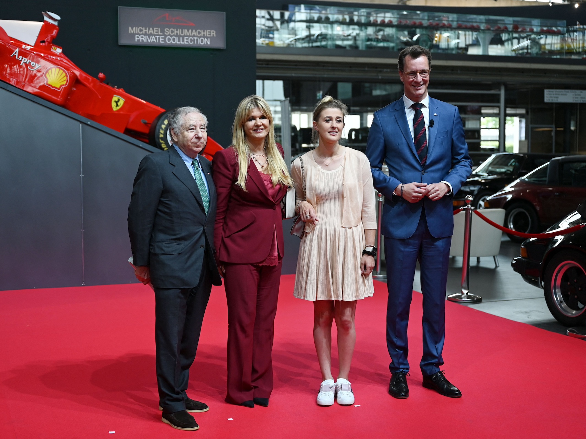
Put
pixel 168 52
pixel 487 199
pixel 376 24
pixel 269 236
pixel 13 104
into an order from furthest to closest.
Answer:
pixel 376 24
pixel 487 199
pixel 168 52
pixel 13 104
pixel 269 236

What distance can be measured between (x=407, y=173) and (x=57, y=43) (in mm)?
6331

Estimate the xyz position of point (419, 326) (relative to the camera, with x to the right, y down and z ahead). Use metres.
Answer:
(1.01, 0.87, 4.89)

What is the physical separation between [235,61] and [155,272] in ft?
20.7

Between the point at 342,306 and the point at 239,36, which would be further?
the point at 239,36

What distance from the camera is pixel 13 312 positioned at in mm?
5351

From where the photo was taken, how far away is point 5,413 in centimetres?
309

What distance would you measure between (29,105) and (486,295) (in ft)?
17.0

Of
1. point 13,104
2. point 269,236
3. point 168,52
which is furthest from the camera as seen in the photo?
point 168,52

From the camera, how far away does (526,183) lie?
1013 cm

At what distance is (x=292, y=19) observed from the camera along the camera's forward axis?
18.3 meters

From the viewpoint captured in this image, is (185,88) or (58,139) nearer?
(58,139)

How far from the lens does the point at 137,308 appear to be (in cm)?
554

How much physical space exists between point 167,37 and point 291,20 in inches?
420

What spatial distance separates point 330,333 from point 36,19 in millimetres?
6559

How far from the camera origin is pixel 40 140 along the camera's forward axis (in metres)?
6.29

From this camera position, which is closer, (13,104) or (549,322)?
(549,322)

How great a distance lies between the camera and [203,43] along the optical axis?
28.0ft

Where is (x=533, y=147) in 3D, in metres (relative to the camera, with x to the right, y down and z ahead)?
(9.75, -2.93, 24.73)

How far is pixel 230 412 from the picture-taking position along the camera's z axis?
3.15m

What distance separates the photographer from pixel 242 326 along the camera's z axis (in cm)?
322

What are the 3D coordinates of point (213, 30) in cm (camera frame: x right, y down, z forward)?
(-112, -268, 855)

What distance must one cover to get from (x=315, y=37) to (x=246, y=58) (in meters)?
10.5
